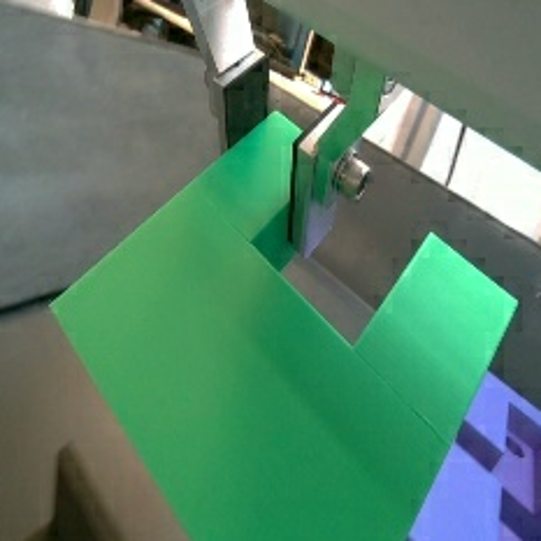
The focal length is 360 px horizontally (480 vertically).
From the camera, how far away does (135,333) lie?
0.103 meters

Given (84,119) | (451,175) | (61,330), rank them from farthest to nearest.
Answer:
1. (451,175)
2. (84,119)
3. (61,330)

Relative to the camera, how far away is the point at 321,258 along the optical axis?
0.545 m

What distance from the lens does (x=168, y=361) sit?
99 millimetres

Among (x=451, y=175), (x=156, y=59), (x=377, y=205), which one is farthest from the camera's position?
(x=451, y=175)

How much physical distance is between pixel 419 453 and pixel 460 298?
0.040m

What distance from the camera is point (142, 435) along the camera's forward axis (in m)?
0.091

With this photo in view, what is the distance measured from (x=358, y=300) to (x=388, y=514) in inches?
17.26

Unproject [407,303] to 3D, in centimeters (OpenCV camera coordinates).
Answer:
(4.1, 0.7, 10.9)

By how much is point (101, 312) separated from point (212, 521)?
55mm

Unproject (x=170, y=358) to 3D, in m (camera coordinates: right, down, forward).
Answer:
(-0.028, 0.018, 0.099)

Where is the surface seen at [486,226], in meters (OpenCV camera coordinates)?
(0.262, -0.040, 0.448)

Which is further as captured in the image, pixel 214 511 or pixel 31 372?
pixel 31 372

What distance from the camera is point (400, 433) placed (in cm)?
9.2

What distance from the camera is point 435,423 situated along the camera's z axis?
0.094 m

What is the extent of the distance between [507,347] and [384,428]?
43.4cm

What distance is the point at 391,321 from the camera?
106mm

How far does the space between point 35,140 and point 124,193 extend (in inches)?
3.42

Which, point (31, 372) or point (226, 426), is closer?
point (226, 426)

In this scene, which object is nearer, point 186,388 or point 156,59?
point 186,388

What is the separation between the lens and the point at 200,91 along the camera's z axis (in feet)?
1.636

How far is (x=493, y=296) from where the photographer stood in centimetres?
11.1
